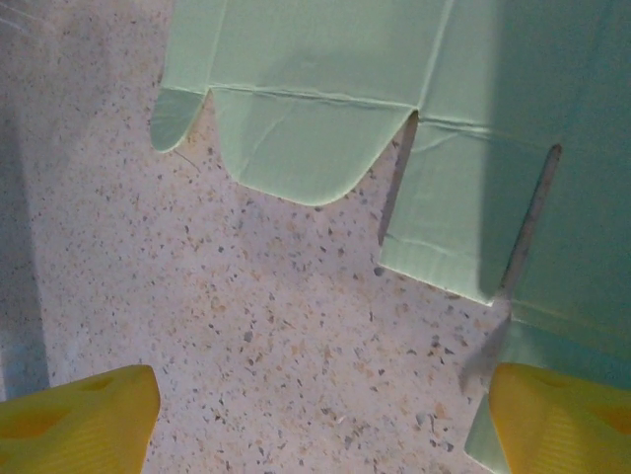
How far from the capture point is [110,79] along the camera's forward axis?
230 millimetres

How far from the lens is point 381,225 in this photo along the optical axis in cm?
12.5

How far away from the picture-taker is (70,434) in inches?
2.48

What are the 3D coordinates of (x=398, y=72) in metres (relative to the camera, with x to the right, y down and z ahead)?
(0.026, -0.054, 0.124)

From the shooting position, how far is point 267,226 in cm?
15.2

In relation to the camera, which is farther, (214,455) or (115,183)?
(115,183)

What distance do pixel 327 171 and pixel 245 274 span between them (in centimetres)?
5.4

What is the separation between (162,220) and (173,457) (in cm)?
11.2

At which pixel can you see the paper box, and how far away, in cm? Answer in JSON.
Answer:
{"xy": [394, 89], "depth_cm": 12.4}

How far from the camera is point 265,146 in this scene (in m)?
0.155

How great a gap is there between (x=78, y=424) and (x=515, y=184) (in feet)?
0.365

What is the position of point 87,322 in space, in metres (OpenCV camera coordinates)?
(-0.137, 0.049, 0.229)

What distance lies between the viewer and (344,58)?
0.135 m

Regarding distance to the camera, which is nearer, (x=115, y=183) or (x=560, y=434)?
(x=560, y=434)

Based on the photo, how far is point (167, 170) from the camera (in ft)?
0.630

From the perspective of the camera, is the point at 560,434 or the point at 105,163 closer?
the point at 560,434

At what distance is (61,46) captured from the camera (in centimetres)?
27.3

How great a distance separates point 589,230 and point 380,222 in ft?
0.183
